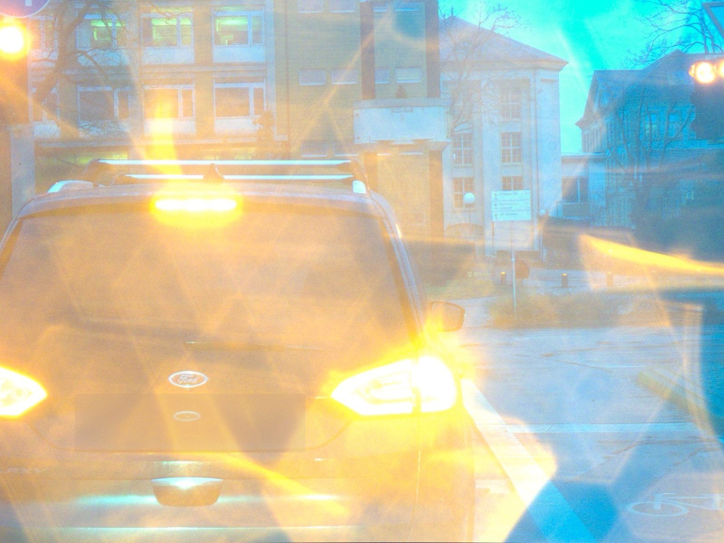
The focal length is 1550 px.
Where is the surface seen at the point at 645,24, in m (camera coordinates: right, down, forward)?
(2.84, -2.46, 15.50)

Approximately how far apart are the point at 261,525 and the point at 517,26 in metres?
11.7

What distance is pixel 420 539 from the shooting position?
4.70 metres

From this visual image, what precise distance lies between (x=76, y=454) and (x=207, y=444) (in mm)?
398

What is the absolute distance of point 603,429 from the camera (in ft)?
41.1

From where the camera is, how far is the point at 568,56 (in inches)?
620

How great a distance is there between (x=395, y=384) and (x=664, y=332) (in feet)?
26.4

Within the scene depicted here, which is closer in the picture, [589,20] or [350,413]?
[350,413]

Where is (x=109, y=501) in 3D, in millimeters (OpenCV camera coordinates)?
(-763, 692, 4704)

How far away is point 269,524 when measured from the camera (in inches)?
185

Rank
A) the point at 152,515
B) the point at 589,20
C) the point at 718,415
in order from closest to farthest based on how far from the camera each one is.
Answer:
the point at 152,515 < the point at 718,415 < the point at 589,20

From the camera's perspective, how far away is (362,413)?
477 cm

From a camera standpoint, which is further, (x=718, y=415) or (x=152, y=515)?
(x=718, y=415)

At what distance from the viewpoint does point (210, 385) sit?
474 centimetres

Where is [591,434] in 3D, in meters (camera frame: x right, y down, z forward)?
(1.86, 1.31, 12.54)

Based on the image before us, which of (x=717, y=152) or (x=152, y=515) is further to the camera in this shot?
(x=717, y=152)

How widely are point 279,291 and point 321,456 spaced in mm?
517

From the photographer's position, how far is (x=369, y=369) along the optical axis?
473 cm

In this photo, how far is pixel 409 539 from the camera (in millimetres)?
4680

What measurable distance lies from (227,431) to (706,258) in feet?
27.8

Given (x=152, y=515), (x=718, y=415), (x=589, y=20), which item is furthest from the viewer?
(x=589, y=20)

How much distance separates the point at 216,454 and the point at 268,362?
321mm

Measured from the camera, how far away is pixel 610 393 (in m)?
12.6
